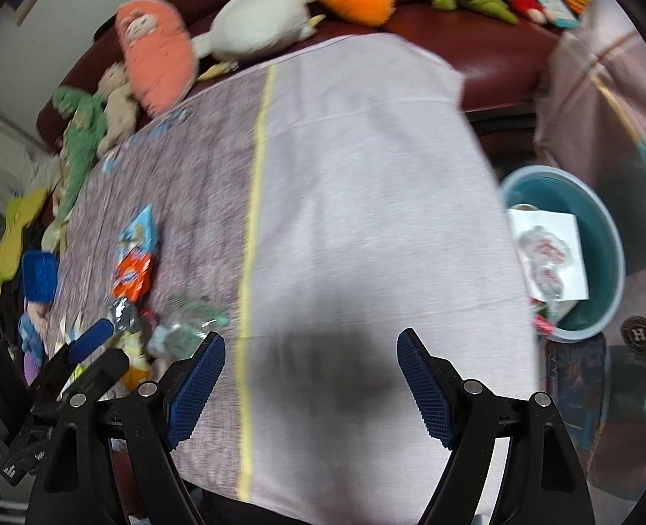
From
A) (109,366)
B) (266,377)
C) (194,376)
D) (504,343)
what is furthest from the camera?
(266,377)

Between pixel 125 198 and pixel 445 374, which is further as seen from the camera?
pixel 125 198

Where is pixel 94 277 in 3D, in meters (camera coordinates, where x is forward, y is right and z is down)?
(0.377, -0.438, 0.027)

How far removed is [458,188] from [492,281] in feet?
0.309

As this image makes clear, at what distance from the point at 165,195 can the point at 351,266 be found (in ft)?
1.059

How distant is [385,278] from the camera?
0.729 ft

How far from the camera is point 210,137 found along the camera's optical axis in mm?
377

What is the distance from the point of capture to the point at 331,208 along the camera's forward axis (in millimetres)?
261

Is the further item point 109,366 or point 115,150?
point 115,150

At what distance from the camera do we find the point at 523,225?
303mm

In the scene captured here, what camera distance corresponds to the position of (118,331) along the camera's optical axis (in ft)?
0.753

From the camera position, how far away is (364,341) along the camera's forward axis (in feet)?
0.688

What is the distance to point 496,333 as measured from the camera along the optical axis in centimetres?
17.9

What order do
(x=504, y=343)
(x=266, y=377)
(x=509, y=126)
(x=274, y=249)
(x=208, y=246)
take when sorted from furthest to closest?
(x=509, y=126), (x=208, y=246), (x=274, y=249), (x=266, y=377), (x=504, y=343)

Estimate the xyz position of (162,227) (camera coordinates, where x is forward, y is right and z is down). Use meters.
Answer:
(0.338, -0.233, -0.051)

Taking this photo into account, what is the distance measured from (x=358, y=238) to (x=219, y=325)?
0.532ft

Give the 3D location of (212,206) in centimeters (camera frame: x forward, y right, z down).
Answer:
(31.7, -14.1, -7.2)

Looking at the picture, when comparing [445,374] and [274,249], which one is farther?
[274,249]

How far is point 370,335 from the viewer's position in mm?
210

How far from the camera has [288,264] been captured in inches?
10.01

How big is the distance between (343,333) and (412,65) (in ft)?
1.267

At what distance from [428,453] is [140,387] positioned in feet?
0.678

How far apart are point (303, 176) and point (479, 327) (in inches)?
9.14
